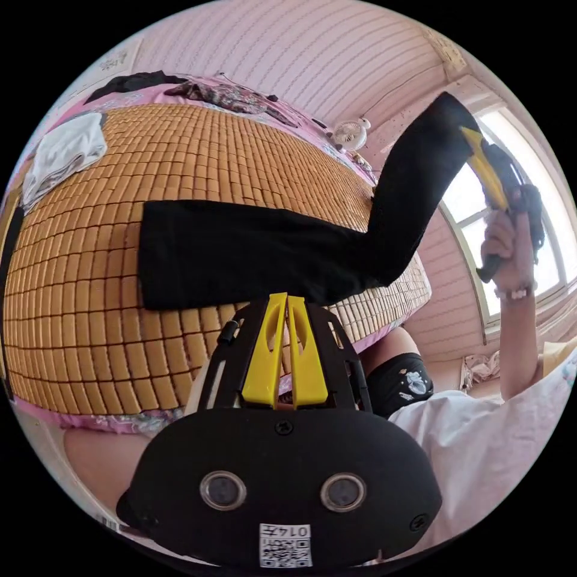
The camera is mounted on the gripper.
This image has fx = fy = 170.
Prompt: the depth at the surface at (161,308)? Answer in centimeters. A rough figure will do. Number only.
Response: 15

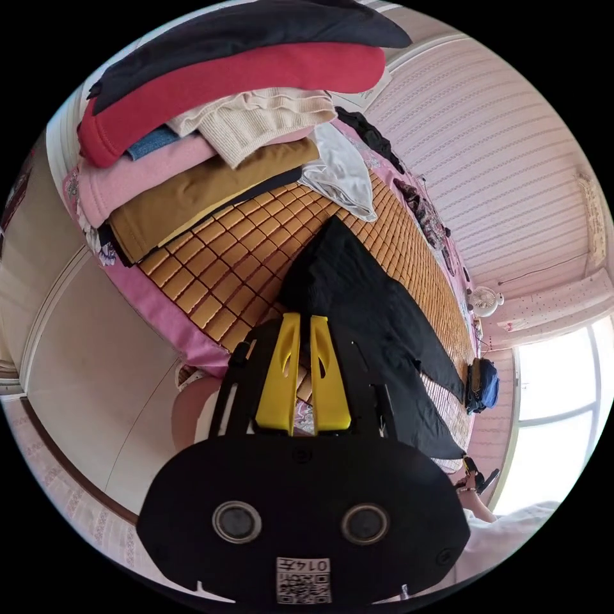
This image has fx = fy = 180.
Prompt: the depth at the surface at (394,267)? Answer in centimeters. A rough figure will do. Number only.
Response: 42

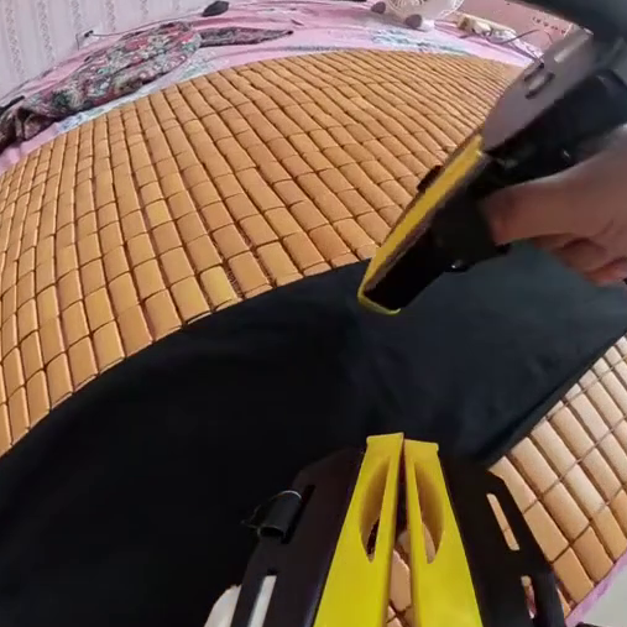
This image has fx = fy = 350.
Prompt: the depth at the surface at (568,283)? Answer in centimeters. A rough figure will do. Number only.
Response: 25

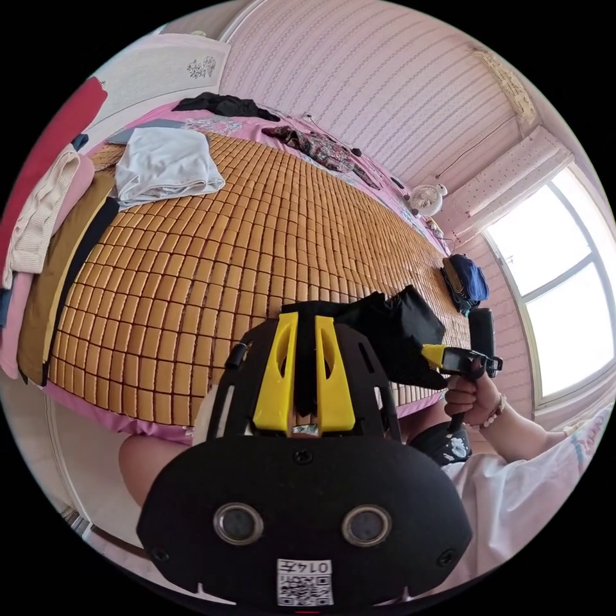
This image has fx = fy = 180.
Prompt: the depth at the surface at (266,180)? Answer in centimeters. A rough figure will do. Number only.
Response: 38

